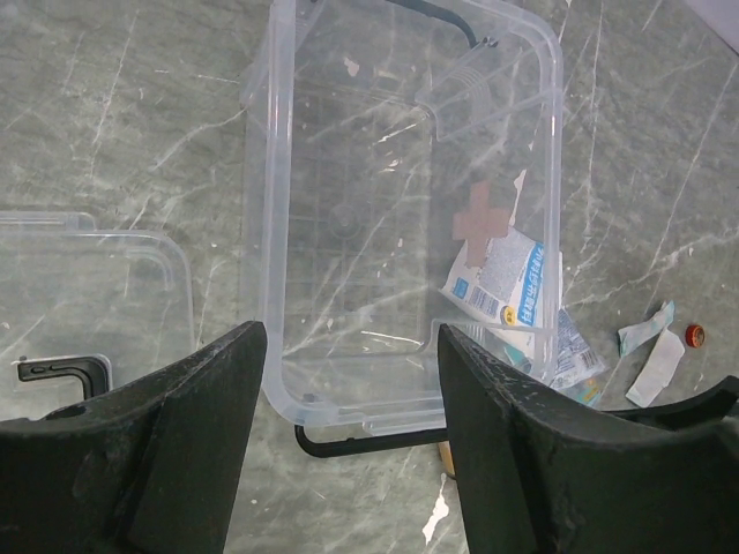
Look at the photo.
Where along the depth axis is the surface at (44, 60), counting from the camera? A rough figure will do.
approx. 25 centimetres

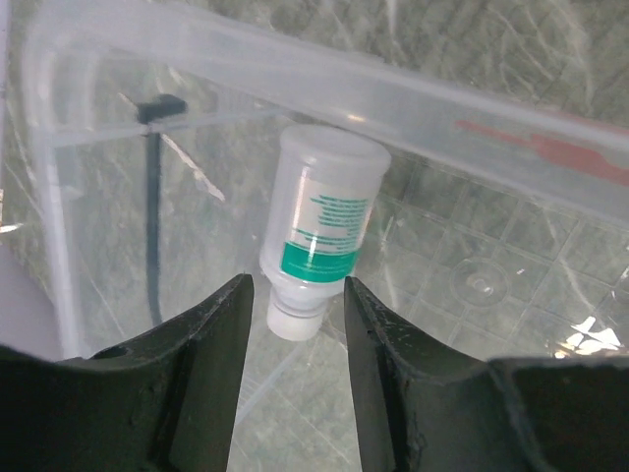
Where along the depth axis is the surface at (574, 303), counting from the camera? A rough figure will do.
approx. 16 centimetres

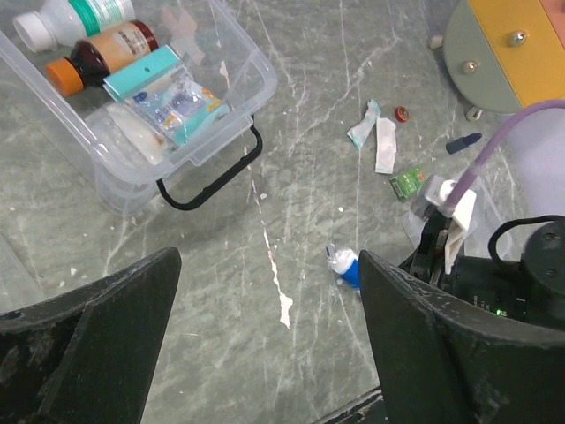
Where along the depth axis is the surface at (244, 202), counting from the camera? A rough figure will do.
approx. 39 centimetres

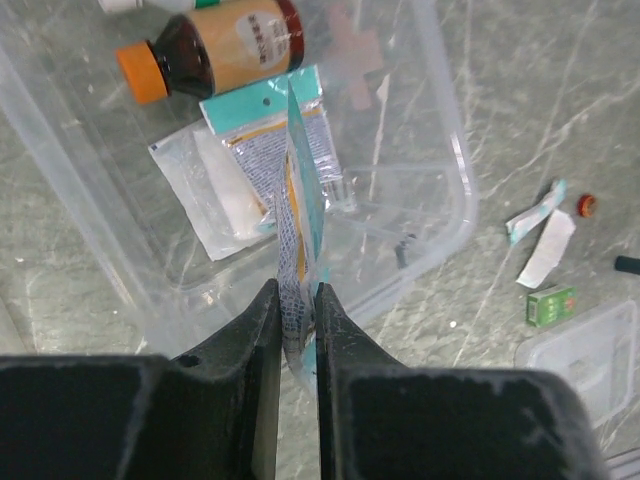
Where along the depth axis is the surface at (258, 374), counting from the camera? A rough figure will do.
approx. 8 centimetres

